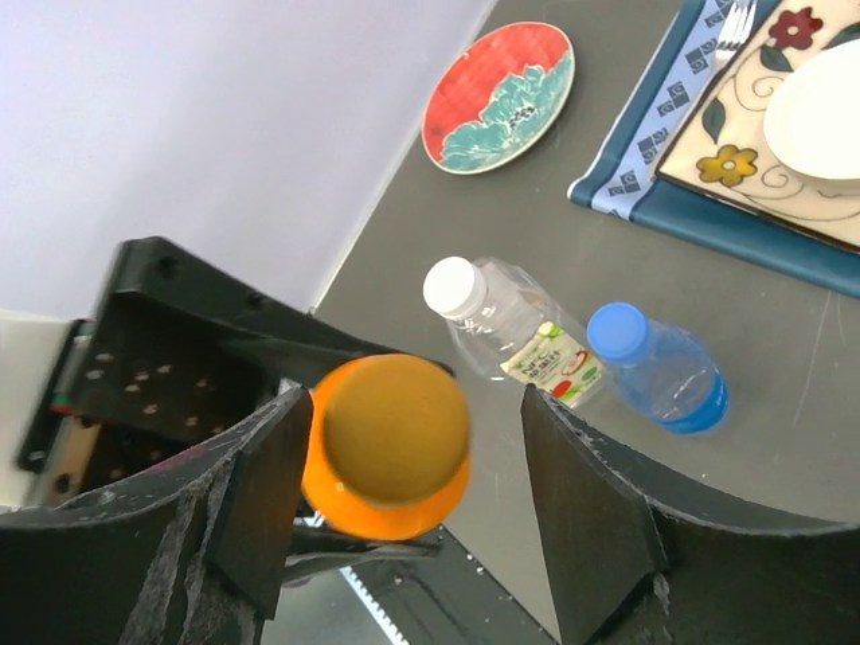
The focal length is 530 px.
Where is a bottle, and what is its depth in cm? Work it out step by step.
Pixel: (508, 329)
Edge pixels: (474, 370), (546, 295)
Apparent size = √((546 - 474)² + (370 - 295)²) = 104 px
True size ≈ 7.7 cm
Depth = focal length × true size / apparent size = 530 × 7.7 / 104 = 39.2 cm
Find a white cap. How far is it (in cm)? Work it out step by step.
Pixel: (454, 282)
Edge pixels: (427, 274), (481, 301)
Apparent size = √((481 - 427)² + (301 - 274)²) = 60 px
True size ≈ 4.3 cm
Depth = focal length × true size / apparent size = 530 × 4.3 / 60 = 38.0 cm
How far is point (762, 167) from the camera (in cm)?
46.3
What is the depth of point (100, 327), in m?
0.164
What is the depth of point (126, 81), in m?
0.577
